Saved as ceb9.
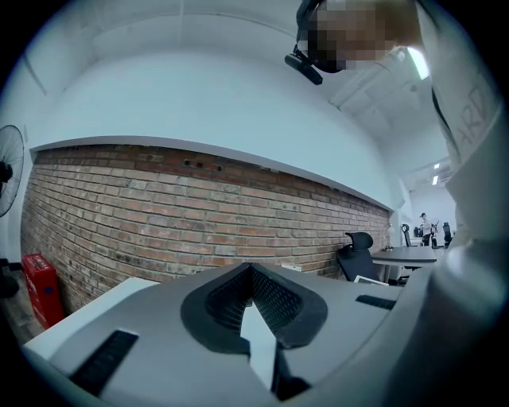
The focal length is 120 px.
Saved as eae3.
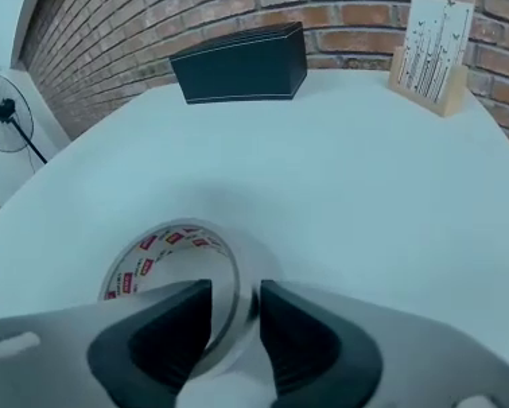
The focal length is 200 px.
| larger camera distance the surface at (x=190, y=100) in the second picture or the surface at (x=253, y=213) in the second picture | The surface at (x=190, y=100) in the second picture |
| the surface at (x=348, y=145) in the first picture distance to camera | 1175 millimeters |
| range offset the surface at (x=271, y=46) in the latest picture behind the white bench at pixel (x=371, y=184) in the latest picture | 54 millimeters |
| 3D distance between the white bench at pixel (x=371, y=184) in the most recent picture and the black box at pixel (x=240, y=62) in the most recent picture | 237 millimeters |
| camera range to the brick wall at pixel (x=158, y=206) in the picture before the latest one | 562 millimeters |
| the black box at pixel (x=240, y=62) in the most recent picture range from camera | 249 millimeters |
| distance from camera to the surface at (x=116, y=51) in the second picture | 617 millimeters |
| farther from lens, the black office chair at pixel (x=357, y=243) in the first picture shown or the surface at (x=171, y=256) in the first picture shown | The black office chair at pixel (x=357, y=243) in the first picture shown |
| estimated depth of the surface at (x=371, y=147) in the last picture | 188 millimeters |
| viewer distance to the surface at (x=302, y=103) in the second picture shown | 265 millimeters |
